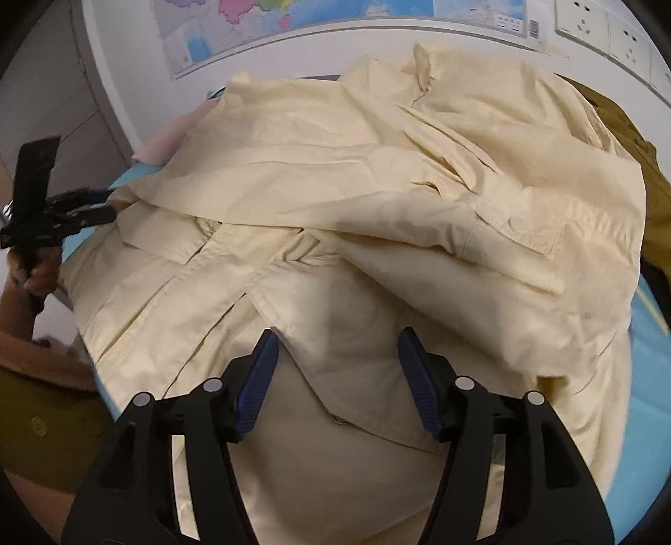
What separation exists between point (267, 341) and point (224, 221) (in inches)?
4.16

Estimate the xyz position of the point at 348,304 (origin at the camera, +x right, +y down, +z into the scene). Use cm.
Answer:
(0.6, 1.3, 12.4)

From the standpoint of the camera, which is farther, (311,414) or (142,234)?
(142,234)

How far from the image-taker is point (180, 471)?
0.078 m

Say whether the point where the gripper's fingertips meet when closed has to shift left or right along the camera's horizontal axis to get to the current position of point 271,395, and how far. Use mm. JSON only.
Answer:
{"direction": "left", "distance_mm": 29}

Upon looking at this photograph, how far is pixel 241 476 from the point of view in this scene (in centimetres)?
8.0

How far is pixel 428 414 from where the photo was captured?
0.235 feet

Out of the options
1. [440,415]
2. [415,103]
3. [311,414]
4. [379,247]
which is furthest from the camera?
[415,103]

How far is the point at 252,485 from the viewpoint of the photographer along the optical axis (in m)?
0.077

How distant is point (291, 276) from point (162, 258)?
11.6 cm

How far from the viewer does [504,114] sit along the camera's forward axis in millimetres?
155

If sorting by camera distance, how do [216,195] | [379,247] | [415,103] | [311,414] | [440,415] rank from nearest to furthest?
[440,415]
[311,414]
[379,247]
[216,195]
[415,103]

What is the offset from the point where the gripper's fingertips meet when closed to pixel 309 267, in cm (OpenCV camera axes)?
(-1.6, -4.2, 1.2)

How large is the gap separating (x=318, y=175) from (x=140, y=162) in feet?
1.493

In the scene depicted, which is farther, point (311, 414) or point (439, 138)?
point (439, 138)

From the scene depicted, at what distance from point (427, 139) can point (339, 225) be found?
9.9 cm

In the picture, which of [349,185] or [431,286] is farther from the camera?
[349,185]

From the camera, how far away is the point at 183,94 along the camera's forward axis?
1.884 feet

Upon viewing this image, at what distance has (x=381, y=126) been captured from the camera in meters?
0.184

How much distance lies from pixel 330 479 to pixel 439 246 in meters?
0.119

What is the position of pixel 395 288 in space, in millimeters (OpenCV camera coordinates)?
(28, 5, 120)

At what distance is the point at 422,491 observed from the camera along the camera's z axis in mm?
69

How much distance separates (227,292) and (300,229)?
0.191 feet

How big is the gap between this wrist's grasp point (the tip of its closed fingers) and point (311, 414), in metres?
0.040

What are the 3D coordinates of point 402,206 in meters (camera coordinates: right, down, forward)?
(0.036, -0.038, 0.135)

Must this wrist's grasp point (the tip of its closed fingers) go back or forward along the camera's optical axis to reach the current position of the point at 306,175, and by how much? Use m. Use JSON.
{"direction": "forward", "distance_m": 0.036}

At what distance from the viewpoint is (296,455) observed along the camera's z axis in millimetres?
85
